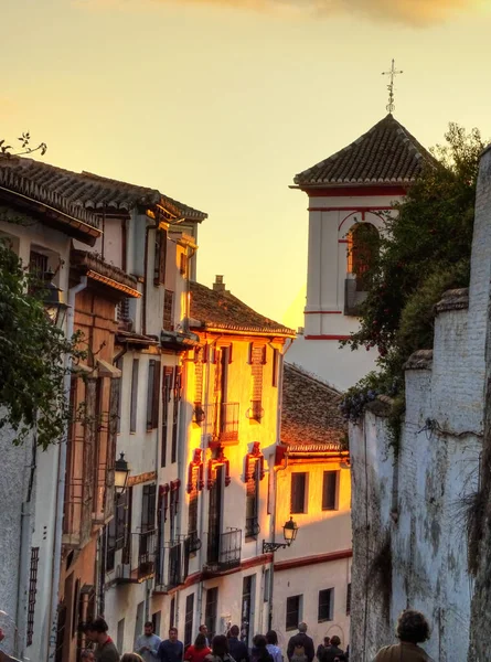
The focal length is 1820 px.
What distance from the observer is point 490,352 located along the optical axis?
37.4 feet

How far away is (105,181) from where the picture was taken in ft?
124

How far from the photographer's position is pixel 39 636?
24.4 metres

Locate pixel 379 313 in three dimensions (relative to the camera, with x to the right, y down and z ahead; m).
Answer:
(2.08, -0.27, 28.22)

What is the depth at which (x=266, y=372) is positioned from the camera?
52.1 metres

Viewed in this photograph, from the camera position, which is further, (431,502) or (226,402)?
(226,402)

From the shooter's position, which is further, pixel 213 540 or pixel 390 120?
pixel 390 120

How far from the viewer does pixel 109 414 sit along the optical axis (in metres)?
30.1

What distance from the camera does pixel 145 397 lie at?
3844 centimetres

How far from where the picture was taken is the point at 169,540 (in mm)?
42438

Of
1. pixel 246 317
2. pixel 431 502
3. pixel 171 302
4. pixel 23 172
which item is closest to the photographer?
pixel 431 502

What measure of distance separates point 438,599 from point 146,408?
21.2 metres

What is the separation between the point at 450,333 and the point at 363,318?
37.6 feet

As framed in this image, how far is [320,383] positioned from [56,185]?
22.5m

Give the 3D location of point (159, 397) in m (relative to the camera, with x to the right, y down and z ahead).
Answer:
(-1.90, 1.47, 40.00)

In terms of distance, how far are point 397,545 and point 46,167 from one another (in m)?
18.8

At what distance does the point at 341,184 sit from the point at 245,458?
9.48 meters

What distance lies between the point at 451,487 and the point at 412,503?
296 centimetres

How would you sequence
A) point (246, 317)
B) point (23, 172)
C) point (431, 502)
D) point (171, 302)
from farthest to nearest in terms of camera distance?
point (246, 317), point (171, 302), point (23, 172), point (431, 502)

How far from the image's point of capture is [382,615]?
22.9 metres

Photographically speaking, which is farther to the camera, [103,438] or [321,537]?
[321,537]

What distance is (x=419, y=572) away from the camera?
1922 centimetres

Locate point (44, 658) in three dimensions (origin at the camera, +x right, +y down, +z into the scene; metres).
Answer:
(-2.75, 4.49, 24.89)
